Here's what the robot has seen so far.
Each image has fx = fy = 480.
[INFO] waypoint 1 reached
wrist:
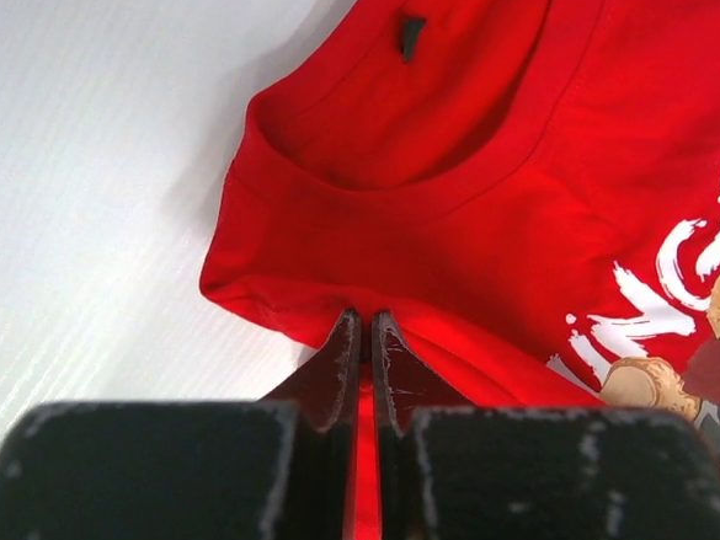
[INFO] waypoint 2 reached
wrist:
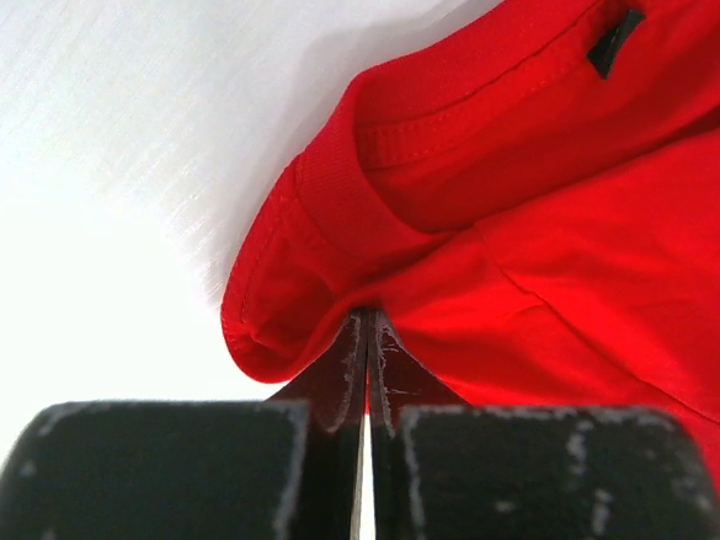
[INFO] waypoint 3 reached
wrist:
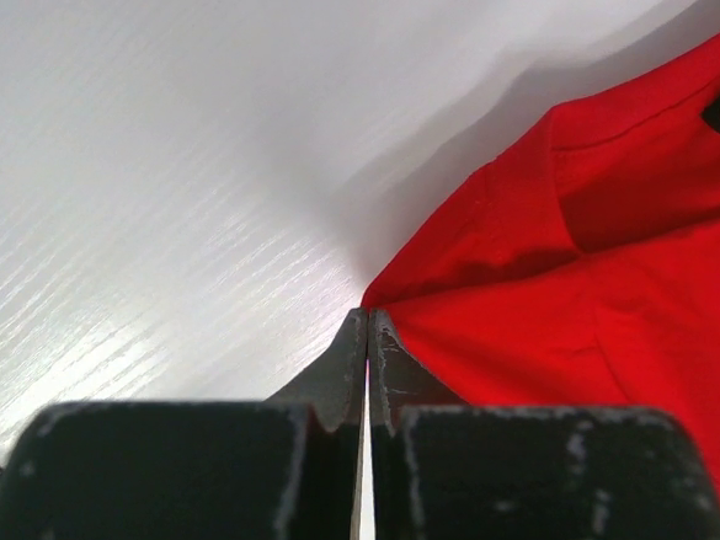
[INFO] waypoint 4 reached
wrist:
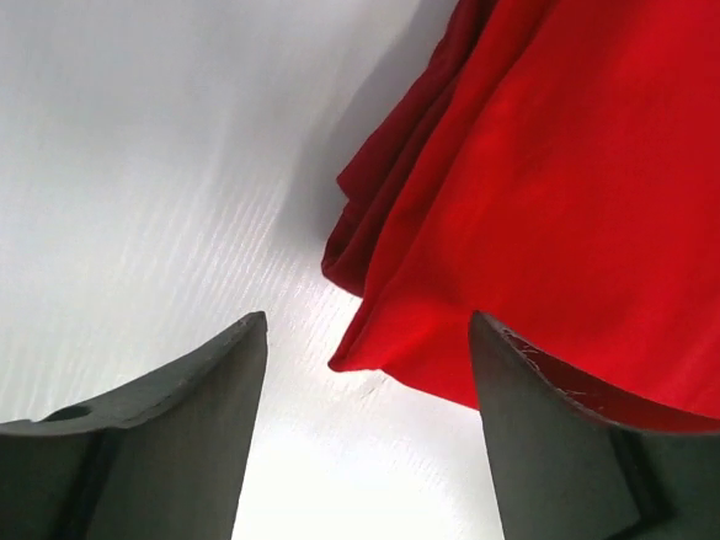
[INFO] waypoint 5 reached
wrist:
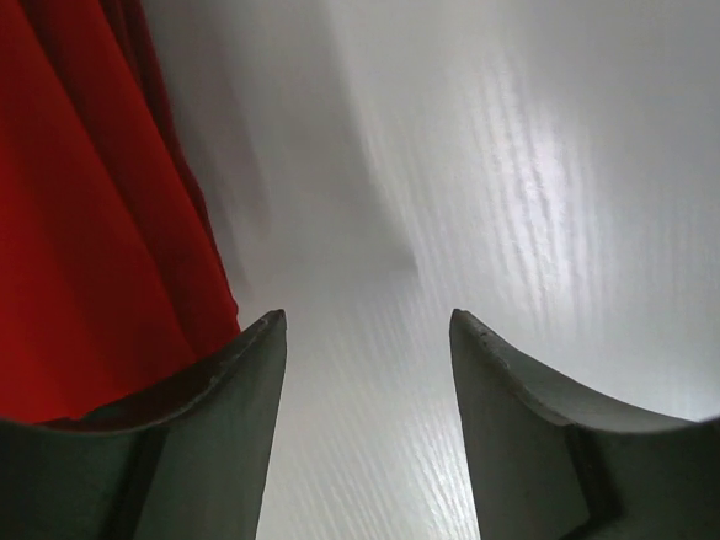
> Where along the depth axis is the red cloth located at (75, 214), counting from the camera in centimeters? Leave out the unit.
15.1
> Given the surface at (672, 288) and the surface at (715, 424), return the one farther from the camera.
surface at (672, 288)
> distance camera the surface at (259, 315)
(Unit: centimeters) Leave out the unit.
17.6
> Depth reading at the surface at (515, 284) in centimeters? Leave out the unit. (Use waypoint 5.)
17.3
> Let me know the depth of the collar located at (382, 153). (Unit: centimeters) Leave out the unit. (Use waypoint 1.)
19.9
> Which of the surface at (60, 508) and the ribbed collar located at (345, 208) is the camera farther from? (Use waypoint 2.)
ribbed collar located at (345, 208)
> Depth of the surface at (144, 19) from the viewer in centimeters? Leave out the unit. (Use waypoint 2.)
11.5
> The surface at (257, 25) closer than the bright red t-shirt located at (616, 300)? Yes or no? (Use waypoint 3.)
Yes.
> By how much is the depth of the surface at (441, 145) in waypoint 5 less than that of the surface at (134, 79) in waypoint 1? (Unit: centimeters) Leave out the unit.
3.6
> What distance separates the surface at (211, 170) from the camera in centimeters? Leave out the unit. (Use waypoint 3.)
16.5
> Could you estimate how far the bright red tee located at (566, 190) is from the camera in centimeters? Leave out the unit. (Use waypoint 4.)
17.6
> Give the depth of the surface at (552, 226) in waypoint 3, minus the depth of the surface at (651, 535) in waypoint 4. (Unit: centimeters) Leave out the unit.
10.4
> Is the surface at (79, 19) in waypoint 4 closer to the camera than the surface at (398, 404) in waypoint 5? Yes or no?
Yes.
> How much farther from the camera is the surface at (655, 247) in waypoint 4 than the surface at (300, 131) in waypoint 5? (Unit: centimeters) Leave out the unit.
4.0
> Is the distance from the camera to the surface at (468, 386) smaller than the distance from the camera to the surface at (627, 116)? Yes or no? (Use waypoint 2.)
No.
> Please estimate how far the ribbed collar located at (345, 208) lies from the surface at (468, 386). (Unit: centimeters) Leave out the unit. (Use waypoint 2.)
7.2
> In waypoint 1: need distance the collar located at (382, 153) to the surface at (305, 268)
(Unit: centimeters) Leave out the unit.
6.0
